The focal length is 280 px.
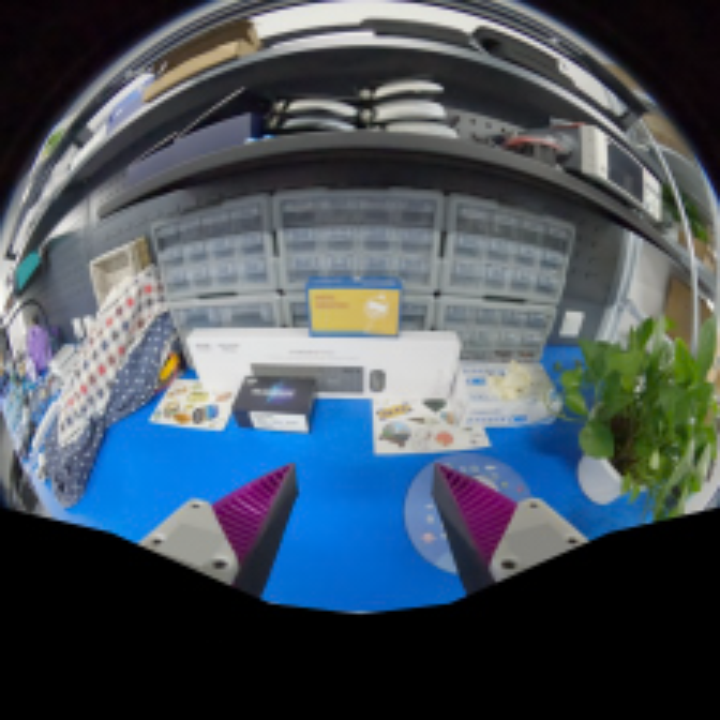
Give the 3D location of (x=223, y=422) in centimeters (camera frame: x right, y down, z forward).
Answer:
(-26.7, 12.3, 49.1)

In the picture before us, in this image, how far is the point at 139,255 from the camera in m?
0.545

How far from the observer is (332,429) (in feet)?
1.610

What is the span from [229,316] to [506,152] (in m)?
0.556

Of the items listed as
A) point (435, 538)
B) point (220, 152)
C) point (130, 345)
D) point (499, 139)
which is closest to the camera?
point (220, 152)

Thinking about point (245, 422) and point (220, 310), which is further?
point (220, 310)

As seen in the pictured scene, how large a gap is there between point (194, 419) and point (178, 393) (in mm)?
112

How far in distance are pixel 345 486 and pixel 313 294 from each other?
30.2cm

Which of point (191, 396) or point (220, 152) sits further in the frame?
point (191, 396)

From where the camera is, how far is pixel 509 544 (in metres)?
0.069

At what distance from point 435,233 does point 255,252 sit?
315mm

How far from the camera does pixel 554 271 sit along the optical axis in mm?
443

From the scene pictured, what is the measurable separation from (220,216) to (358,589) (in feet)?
2.024

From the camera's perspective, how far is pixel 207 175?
1.078 ft

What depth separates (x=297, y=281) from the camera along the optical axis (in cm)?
48.6

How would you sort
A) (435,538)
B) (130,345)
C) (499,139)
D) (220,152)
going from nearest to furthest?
(220,152) < (435,538) < (499,139) < (130,345)

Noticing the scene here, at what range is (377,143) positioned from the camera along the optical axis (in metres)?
0.239

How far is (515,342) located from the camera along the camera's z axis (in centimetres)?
54.3

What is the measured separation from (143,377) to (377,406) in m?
0.526

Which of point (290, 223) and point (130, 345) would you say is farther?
point (130, 345)

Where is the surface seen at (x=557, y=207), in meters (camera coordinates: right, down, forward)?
(0.496, -0.382, 0.491)

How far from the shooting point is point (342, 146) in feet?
0.802

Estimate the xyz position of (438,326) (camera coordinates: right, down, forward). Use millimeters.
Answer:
(150, -63, 525)
